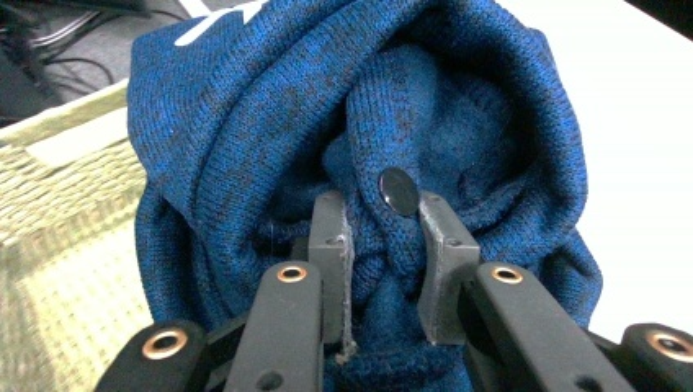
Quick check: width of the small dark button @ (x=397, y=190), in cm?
I'd estimate 1.4 cm.
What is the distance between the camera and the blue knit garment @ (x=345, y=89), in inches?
Roughly 3.6 in.
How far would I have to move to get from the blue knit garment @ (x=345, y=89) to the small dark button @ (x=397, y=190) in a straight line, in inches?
1.2 in
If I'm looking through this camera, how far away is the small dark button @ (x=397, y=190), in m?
Depth: 0.093 m.
